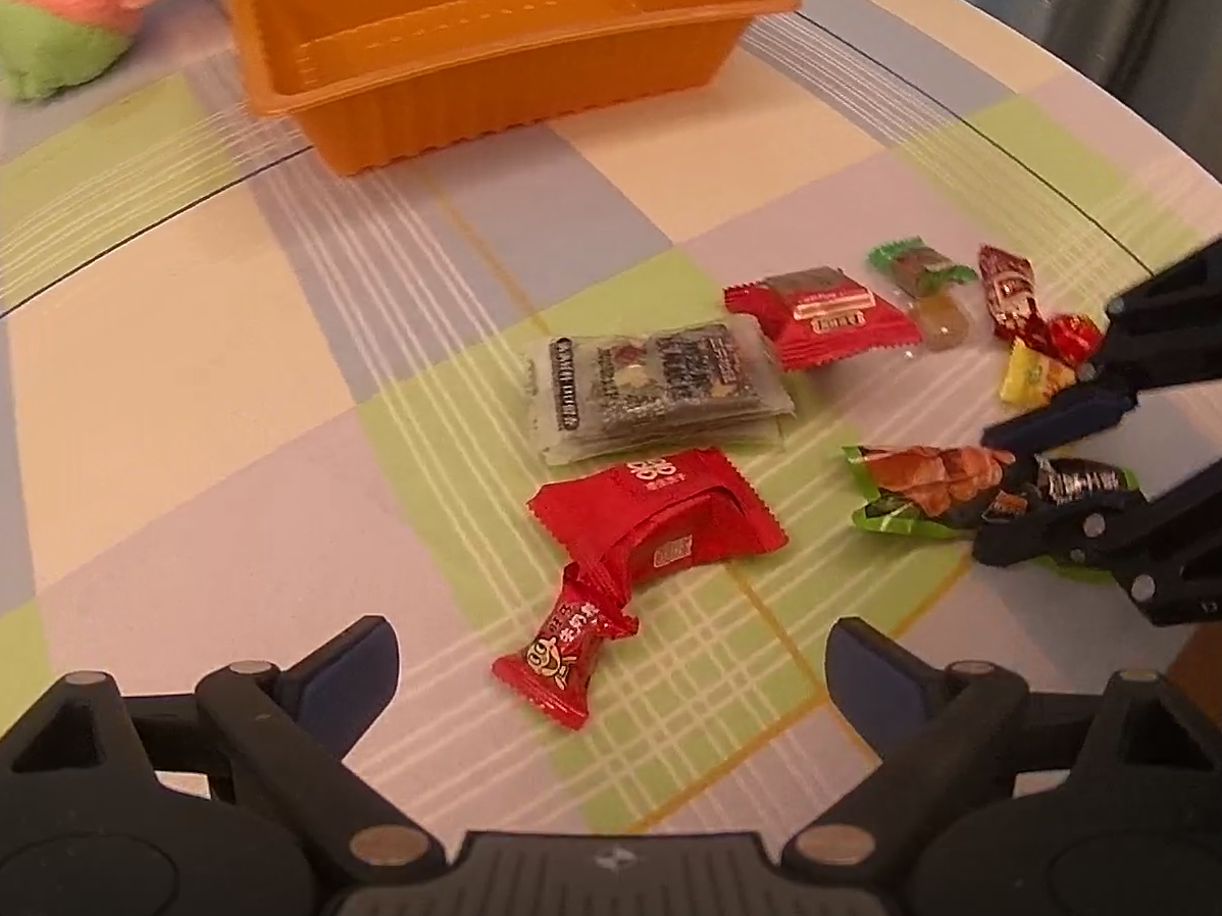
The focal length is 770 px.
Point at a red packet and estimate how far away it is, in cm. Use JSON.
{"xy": [817, 314], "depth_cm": 24.5}
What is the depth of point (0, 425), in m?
0.257
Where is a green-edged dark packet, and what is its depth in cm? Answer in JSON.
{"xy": [919, 490], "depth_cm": 23.4}
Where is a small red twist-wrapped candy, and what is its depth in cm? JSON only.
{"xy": [551, 669], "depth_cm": 20.1}
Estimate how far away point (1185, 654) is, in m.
0.212
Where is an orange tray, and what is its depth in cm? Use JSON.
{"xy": [415, 34], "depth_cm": 41.3}
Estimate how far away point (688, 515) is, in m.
0.219
